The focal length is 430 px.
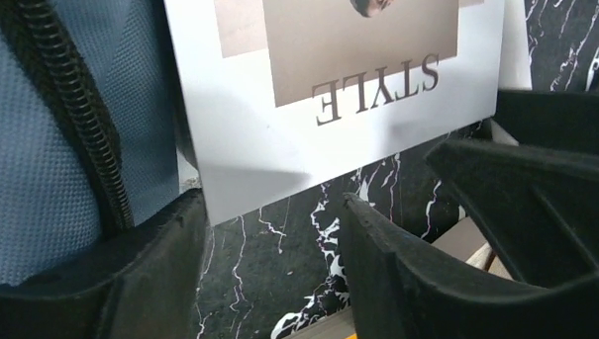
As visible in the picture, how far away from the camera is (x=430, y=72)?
18.1 centimetres

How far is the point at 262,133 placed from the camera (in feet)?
0.479

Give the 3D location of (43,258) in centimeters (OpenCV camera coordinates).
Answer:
(-5.9, 2.0, 9.5)

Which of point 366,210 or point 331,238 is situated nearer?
point 366,210

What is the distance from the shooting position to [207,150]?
0.445 ft

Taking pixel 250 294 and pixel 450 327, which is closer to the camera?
pixel 450 327

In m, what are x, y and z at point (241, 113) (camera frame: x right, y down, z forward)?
(-0.019, -0.018, 0.138)

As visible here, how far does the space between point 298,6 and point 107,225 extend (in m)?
0.089

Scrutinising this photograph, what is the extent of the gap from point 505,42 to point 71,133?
227 millimetres

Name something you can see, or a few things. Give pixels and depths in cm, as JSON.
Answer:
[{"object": "black zip", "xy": [53, 67], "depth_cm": 8.1}, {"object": "book", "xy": [242, 146], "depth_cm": 14.3}]

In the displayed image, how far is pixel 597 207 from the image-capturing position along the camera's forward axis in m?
0.133

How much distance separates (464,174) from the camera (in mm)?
154

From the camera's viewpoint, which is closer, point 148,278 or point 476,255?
point 148,278

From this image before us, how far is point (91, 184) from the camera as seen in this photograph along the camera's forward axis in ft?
0.320

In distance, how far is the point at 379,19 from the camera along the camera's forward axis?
15.8 cm

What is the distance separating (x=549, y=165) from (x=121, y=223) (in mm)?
128

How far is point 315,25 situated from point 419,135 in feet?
0.246

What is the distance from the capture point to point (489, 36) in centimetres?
19.6
